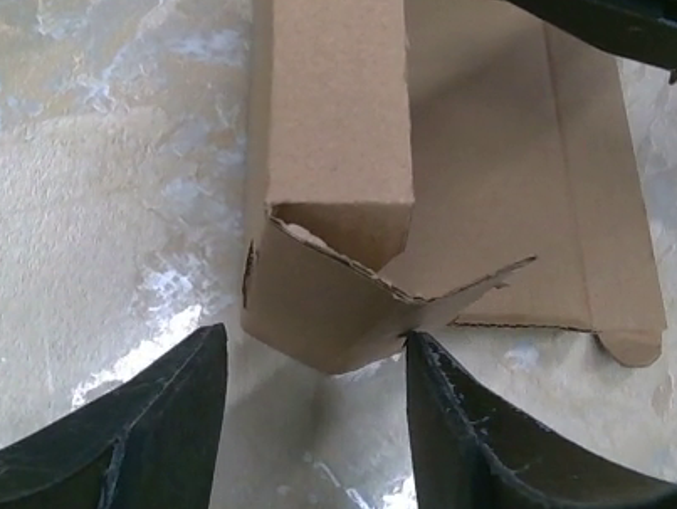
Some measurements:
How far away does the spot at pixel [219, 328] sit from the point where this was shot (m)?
About 0.150 metres
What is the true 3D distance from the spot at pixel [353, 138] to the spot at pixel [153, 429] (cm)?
About 5.2 centimetres
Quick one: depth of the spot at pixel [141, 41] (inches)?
About 7.7 inches
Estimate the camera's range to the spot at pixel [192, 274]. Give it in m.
About 0.178 metres
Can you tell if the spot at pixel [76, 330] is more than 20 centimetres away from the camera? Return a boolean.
False
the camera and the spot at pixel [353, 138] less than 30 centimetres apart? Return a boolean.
True
